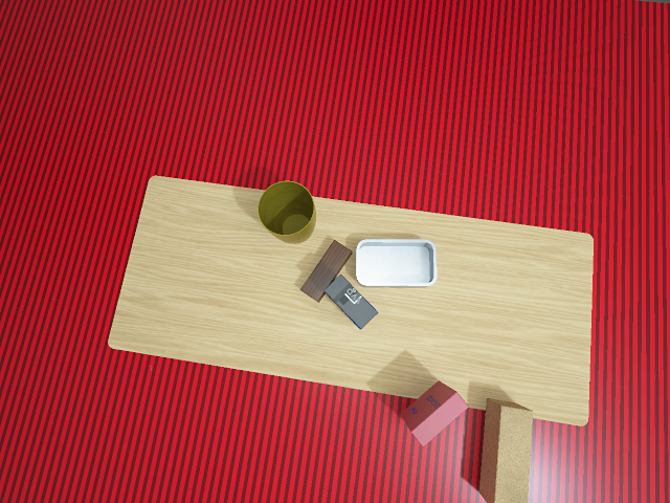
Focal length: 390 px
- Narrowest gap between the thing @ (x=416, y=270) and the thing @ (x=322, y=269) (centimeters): 0.6 cm
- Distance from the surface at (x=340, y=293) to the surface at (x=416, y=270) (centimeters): 13.9 cm
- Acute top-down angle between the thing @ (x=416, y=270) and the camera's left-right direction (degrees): 1 degree
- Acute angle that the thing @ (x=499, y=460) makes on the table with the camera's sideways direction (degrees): 81 degrees
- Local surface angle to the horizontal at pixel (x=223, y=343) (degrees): 0 degrees
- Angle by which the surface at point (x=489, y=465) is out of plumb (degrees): 0 degrees
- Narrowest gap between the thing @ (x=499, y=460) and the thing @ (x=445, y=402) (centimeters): 5.0 cm
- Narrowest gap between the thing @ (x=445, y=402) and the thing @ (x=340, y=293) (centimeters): 12.0 cm
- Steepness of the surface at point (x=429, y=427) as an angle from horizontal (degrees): 0 degrees
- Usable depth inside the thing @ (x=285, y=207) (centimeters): 10.1 cm
